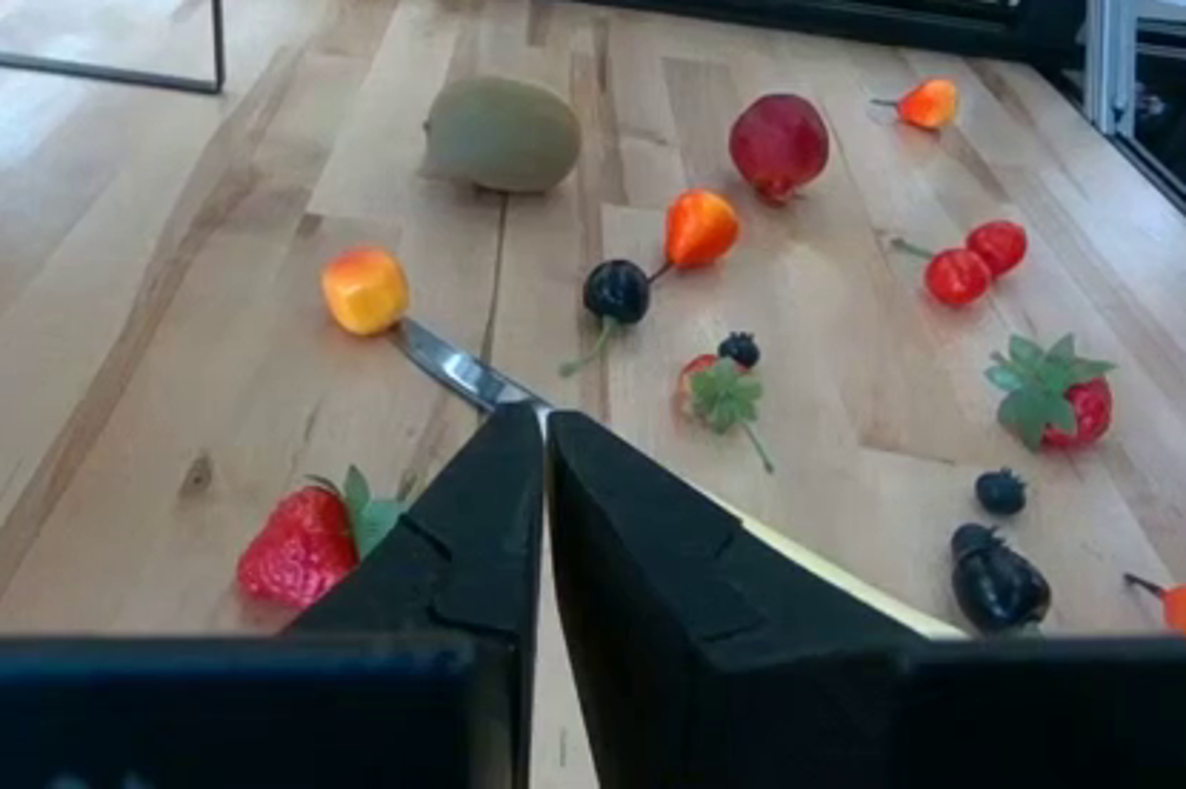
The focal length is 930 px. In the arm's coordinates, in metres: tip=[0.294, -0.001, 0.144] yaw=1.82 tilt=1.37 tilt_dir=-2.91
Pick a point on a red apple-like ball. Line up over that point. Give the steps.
Red apple-like ball: pixel (778, 132)
Spot straight below the gripper: below the image
Error right in the image ≈ 0.150 m
Error up in the image ≈ 0.331 m
Image right, in the arm's axes = (cos(yaw), sin(yaw)) = (cos(1.82), sin(1.82)) = (-0.247, 0.969)
Image up, in the arm's axes = (-sin(yaw), cos(yaw)) = (-0.969, -0.247)
Move = error right × image right + error up × image up = 0.150 × (-0.247, 0.969) + 0.331 × (-0.969, -0.247) = (-0.358, 0.064) m
Goal = tip + move = (0.294, -0.001) + (-0.358, 0.064) = (-0.064, 0.063) m
Length of the move = √((-0.358)² + 0.064²) = 0.364 m
Lined up already (within 0.02 m)? 0.364 ≥ 0.02, so no
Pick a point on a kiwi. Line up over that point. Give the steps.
Kiwi: pixel (498, 121)
Spot straight below the gripper: below the image
Error right in the image ≈ 0.015 m
Error up in the image ≈ 0.308 m
Image right, in the arm's axes = (cos(yaw), sin(yaw)) = (cos(1.82), sin(1.82)) = (-0.247, 0.969)
Image up, in the arm's axes = (-sin(yaw), cos(yaw)) = (-0.969, -0.247)
Move = error right × image right + error up × image up = 0.015 × (-0.247, 0.969) + 0.308 × (-0.969, -0.247) = (-0.302, -0.062) m
Goal = tip + move = (0.294, -0.001) + (-0.302, -0.062) = (-0.008, -0.063) m
Length of the move = √((-0.302)² + (-0.062)²) = 0.308 m
Lined up already (within 0.02 m)? 0.308 ≥ 0.02, so no
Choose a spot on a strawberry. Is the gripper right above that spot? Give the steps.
Strawberry: pixel (1058, 390)
Spot straight below the gripper: below the image
Error right in the image ≈ 0.212 m
Error up in the image ≈ 0.173 m
Image right, in the arm's axes = (cos(yaw), sin(yaw)) = (cos(1.82), sin(1.82)) = (-0.247, 0.969)
Image up, in the arm's axes = (-sin(yaw), cos(yaw)) = (-0.969, -0.247)
Move = error right × image right + error up × image up = 0.212 × (-0.247, 0.969) + 0.173 × (-0.969, -0.247) = (-0.220, 0.163) m
Goal = tip + move = (0.294, -0.001) + (-0.220, 0.163) = (0.074, 0.162) m
Length of the move = √((-0.220)² + 0.163²) = 0.274 m
Lined up (within 0.02 m)? 0.274 ≥ 0.02, so no
